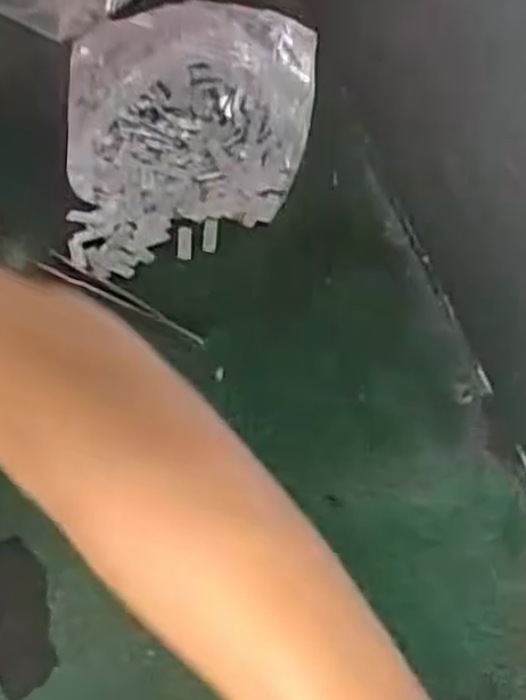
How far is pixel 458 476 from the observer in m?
0.436

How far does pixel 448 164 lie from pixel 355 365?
24.51 inches

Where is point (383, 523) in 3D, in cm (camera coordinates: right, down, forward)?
(6.1, 8.8, 42.7)

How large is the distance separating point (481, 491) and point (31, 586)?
0.750ft

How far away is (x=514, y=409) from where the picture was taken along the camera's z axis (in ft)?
1.642

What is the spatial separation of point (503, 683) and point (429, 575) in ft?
0.195

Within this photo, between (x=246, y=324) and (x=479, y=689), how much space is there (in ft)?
0.770

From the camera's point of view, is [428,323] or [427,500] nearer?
[427,500]

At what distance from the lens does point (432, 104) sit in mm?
1151

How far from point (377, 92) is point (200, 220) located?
2.034 ft

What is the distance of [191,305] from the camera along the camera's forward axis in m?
0.502

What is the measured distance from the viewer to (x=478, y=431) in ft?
1.479

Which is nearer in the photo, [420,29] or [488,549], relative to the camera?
[488,549]

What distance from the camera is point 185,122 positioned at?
1.853ft

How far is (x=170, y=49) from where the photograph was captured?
0.549 m

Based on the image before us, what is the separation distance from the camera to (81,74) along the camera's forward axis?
0.578m

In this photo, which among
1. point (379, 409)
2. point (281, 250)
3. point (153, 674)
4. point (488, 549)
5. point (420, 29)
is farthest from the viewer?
point (420, 29)

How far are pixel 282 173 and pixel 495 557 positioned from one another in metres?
0.281

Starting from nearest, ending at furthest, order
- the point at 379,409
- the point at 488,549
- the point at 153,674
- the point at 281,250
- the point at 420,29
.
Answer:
the point at 153,674
the point at 488,549
the point at 379,409
the point at 281,250
the point at 420,29

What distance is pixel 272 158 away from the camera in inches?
22.49

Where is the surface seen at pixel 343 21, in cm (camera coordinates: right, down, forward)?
(9.1, -37.1, 98.2)

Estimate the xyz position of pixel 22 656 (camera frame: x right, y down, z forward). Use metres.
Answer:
(-0.110, 0.140, 0.377)

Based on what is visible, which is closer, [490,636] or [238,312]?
[490,636]
